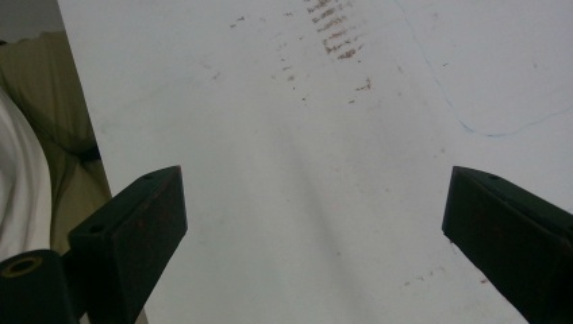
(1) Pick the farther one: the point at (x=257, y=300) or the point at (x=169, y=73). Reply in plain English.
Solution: Seen from the camera, of the point at (x=257, y=300) and the point at (x=169, y=73) the further one is the point at (x=169, y=73).
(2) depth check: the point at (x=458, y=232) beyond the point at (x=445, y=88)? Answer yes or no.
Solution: No.
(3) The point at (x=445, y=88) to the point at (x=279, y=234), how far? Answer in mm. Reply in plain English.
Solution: The straight-line distance between the point at (x=445, y=88) and the point at (x=279, y=234) is 188mm.
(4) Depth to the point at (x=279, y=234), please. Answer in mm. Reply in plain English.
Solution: Relative to the camera, the point at (x=279, y=234) sits at a depth of 240mm.
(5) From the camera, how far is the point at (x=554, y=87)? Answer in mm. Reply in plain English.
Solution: In camera coordinates, the point at (x=554, y=87) has a depth of 245mm.
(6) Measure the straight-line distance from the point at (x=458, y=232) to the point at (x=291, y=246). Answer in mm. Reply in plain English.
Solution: The Euclidean distance from the point at (x=458, y=232) to the point at (x=291, y=246) measures 164mm.
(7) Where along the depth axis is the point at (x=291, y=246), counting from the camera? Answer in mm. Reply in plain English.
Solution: The point at (x=291, y=246) sits 238mm from the camera.
